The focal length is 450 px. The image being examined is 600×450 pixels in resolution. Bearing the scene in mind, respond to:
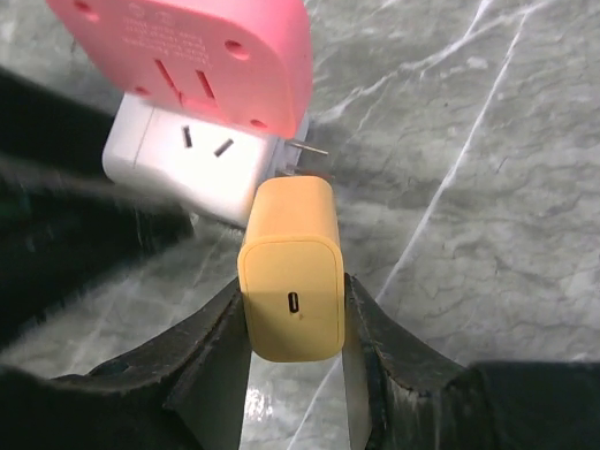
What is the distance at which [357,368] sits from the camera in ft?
0.33

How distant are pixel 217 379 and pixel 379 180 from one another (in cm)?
12.8

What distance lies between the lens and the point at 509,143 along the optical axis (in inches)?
7.74

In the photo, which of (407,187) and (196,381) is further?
(407,187)

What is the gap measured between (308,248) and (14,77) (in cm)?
14.8

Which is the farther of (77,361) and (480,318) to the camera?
(77,361)

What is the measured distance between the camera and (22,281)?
0.427 feet

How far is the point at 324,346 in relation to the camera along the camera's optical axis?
129mm

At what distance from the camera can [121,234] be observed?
142 mm

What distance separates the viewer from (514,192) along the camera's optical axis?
0.19 meters

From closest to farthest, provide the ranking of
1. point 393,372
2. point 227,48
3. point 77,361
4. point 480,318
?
1. point 393,372
2. point 227,48
3. point 480,318
4. point 77,361

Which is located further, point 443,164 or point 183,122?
point 443,164

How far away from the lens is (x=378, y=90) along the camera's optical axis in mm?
208

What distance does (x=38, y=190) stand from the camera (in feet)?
0.41

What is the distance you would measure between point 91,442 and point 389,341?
0.06 m

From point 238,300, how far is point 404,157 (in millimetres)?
114

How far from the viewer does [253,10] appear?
0.324 ft

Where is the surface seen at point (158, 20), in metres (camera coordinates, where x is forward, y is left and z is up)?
(0.105, 0.033, 0.047)

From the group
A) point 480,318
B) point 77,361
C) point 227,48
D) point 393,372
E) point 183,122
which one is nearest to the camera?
point 393,372

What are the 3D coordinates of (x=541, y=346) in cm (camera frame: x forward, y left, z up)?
(18.4, -10.1, -5.1)

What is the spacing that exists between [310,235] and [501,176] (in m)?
0.12

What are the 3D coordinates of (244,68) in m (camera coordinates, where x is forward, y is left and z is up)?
(0.114, 0.014, 0.039)
